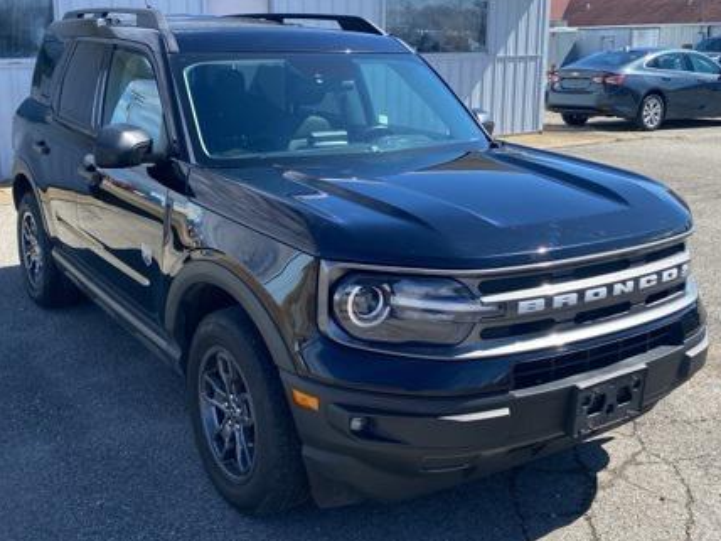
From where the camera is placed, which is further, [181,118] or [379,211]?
[181,118]

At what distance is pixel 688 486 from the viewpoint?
138 inches

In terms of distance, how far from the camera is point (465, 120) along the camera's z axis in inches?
176

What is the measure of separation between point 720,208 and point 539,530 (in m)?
6.95

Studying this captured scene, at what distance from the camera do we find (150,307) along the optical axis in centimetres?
389

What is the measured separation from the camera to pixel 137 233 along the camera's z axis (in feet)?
12.9

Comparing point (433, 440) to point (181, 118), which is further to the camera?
point (181, 118)

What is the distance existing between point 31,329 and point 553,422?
3.87 metres

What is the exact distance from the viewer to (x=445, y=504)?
11.2 ft

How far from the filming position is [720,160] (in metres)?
12.7

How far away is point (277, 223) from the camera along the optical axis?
290 cm

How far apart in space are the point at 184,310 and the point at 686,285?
2106 mm

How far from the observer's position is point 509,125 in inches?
600

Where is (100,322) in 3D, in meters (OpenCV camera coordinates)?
(-1.75, 0.35, 5.51)

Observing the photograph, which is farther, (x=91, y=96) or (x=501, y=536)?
(x=91, y=96)

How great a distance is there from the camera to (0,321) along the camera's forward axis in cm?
555

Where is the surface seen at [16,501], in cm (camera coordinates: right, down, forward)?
(-143, 96, 340)

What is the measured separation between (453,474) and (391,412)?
12.9 inches

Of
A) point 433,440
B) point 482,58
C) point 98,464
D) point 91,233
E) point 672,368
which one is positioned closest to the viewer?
point 433,440

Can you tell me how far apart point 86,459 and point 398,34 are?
10903 mm

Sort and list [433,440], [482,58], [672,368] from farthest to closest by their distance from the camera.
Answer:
[482,58], [672,368], [433,440]

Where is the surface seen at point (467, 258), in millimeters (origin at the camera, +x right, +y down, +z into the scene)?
(345, -39, 2656)

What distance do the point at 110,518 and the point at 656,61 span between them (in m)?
16.2
